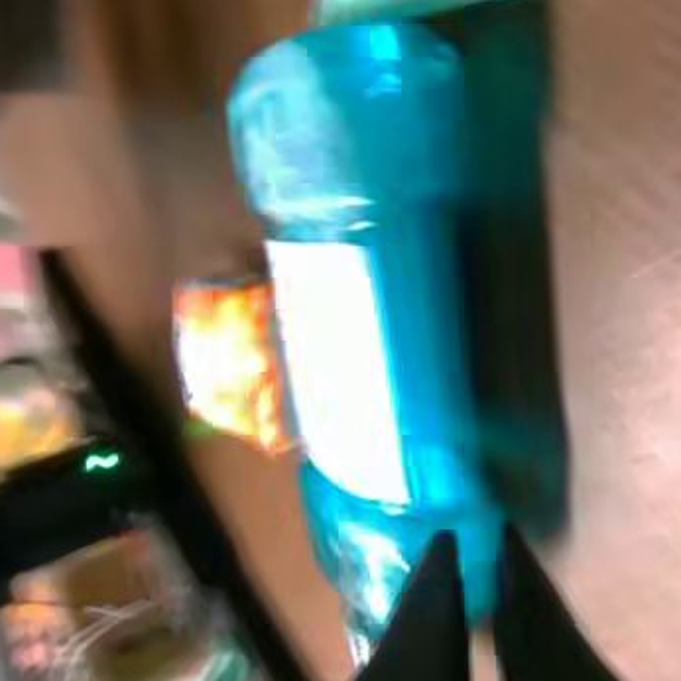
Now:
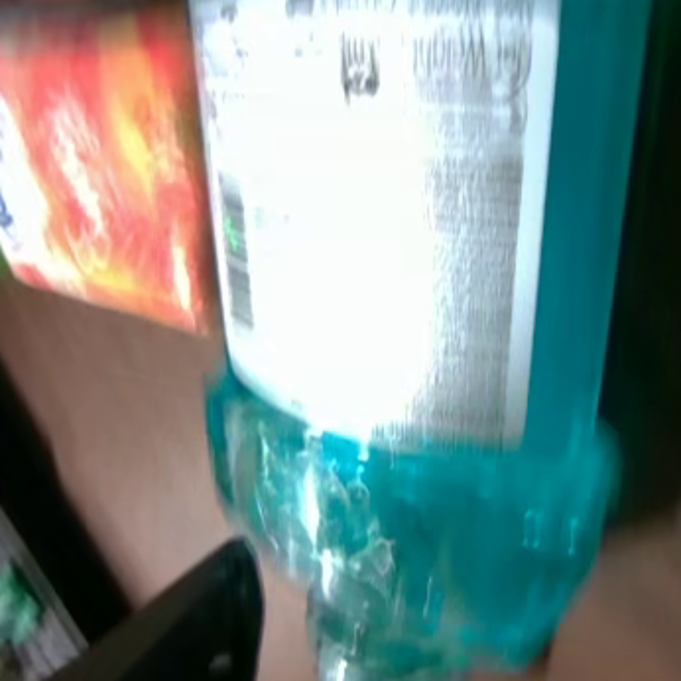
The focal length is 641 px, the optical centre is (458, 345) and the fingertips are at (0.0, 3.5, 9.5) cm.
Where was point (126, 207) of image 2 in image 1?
[243, 383]
